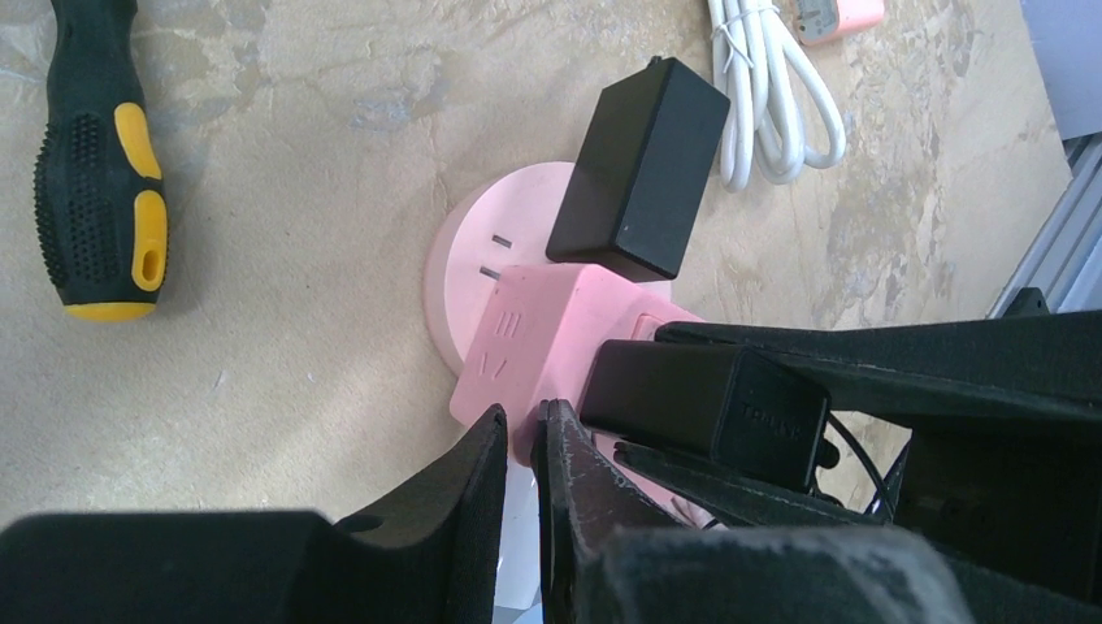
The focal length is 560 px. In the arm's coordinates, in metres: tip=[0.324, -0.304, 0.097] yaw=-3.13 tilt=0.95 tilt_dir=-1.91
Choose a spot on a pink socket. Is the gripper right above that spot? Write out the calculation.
Pink socket: at (539, 338)
Where the gripper would land: (444, 380)
Gap right in the image ~ 0.005 m
Gap up in the image ~ 0.019 m
Image right, in the arm's axes = (cos(yaw), sin(yaw)) = (cos(-3.13), sin(-3.13)) = (-1.000, -0.012)
Image up, in the arm's axes = (-sin(yaw), cos(yaw)) = (0.012, -1.000)
Move = gap right * image right + gap up * image up = 0.005 * (-1.000, -0.012) + 0.019 * (0.012, -1.000) = (-0.005, -0.019) m
Goal = tip + move = (0.324, -0.304) + (-0.005, -0.019) = (0.319, -0.323) m
Length of the move = sqrt((-0.005)**2 + (-0.019)**2) = 0.01965 m
Lined up (within 0.02 m)? 0.01965 < 0.02, so yes
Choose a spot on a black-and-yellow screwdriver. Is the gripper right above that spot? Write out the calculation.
Black-and-yellow screwdriver: at (98, 156)
Where the gripper would land: (444, 380)
Gap right in the image ~ -0.105 m
Gap up in the image ~ 0.067 m
Image right, in the arm's axes = (cos(yaw), sin(yaw)) = (cos(-3.13), sin(-3.13)) = (-1.000, -0.012)
Image up, in the arm's axes = (-sin(yaw), cos(yaw)) = (0.012, -1.000)
Move = gap right * image right + gap up * image up = -0.105 * (-1.000, -0.012) + 0.067 * (0.012, -1.000) = (0.106, -0.066) m
Goal = tip + move = (0.324, -0.304) + (0.106, -0.066) = (0.430, -0.370) m
Length of the move = sqrt(0.106**2 + (-0.066)**2) = 0.125 m
Lined up (within 0.02 m)? 0.125 >= 0.02, so no
